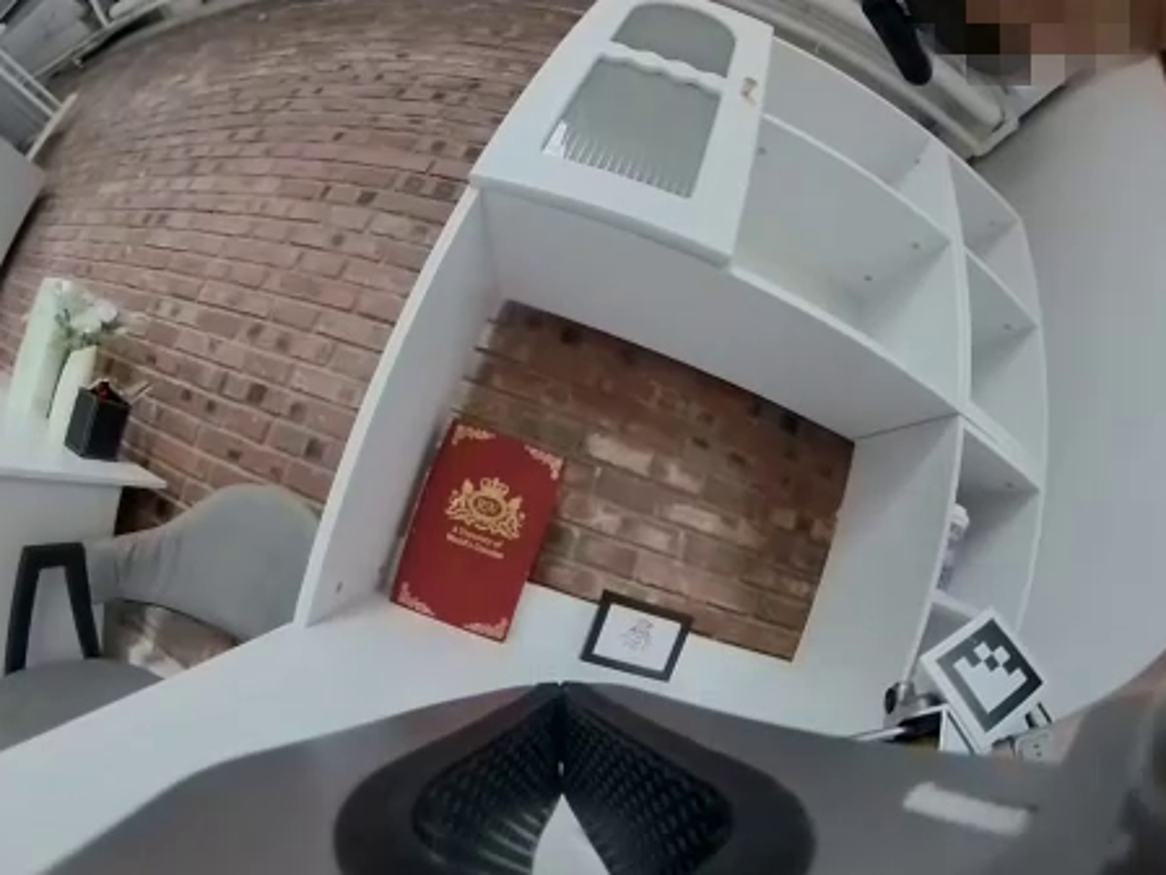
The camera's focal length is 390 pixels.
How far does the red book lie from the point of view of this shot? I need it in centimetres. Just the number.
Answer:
52.9
